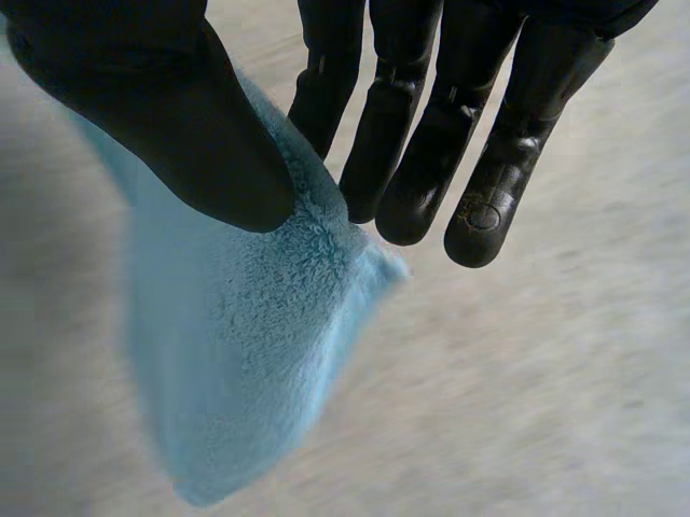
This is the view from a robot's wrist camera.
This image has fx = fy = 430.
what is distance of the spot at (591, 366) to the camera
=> Roughly 62.3 centimeters.
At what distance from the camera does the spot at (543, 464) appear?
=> I'd estimate 59.1 centimeters.
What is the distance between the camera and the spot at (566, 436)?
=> About 60.2 centimeters.
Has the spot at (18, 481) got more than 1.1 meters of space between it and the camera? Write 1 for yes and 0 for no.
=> 0
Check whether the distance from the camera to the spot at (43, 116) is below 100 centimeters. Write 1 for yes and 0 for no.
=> 1
